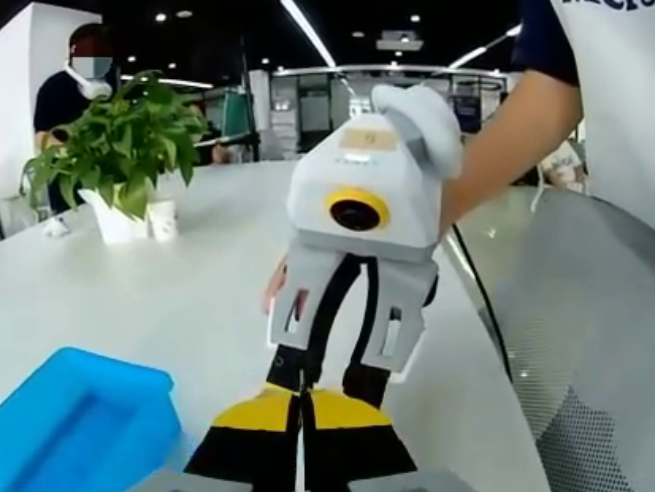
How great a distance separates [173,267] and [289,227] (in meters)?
0.248

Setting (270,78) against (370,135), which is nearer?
(370,135)

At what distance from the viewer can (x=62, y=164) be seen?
18.12 inches

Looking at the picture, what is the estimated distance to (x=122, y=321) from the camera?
0.346 meters

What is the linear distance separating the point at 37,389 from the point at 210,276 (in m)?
0.305

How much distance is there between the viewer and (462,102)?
4.867 metres

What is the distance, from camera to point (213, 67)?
1695 millimetres

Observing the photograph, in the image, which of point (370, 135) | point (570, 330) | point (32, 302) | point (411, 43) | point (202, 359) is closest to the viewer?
point (370, 135)

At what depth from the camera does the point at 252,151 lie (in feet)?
6.205

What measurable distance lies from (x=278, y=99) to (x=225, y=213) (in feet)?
15.353

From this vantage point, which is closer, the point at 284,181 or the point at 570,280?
the point at 570,280

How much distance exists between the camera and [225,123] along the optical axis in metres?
1.676

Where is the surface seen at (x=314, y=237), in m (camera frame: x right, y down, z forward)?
(-0.007, -0.005, 0.182)

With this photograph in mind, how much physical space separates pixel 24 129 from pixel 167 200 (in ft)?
8.947

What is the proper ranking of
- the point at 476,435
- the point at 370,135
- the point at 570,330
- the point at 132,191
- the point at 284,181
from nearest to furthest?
1. the point at 370,135
2. the point at 476,435
3. the point at 570,330
4. the point at 132,191
5. the point at 284,181

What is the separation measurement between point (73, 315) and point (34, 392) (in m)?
0.213

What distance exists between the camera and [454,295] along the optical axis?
1.291ft

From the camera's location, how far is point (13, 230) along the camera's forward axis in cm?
202.4

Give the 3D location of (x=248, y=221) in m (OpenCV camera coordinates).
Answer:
(-0.173, -0.054, 0.718)

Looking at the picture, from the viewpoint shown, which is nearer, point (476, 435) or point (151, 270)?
point (476, 435)

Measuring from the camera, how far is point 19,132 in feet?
6.061

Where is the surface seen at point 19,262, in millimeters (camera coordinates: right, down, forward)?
(-678, 40, 508)

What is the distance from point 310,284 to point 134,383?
0.156 m
